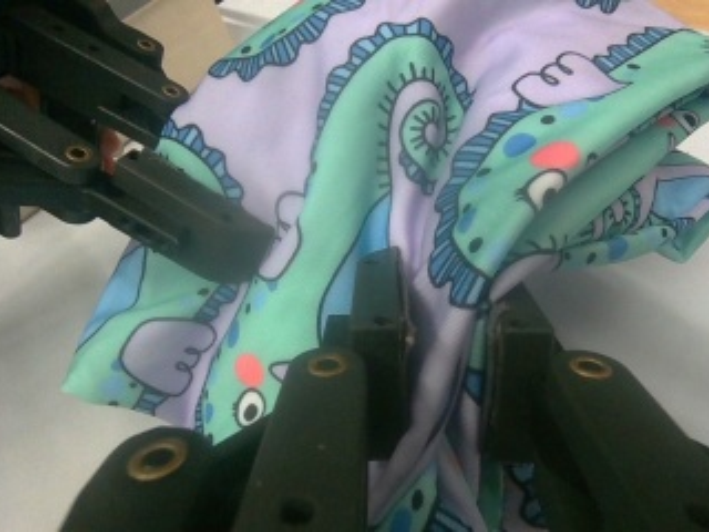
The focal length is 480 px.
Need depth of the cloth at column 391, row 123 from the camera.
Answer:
3.6 inches
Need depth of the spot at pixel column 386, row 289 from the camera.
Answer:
3.2 inches
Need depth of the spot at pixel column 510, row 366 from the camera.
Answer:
2.9 inches
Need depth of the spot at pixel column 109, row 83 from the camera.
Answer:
5.7 inches
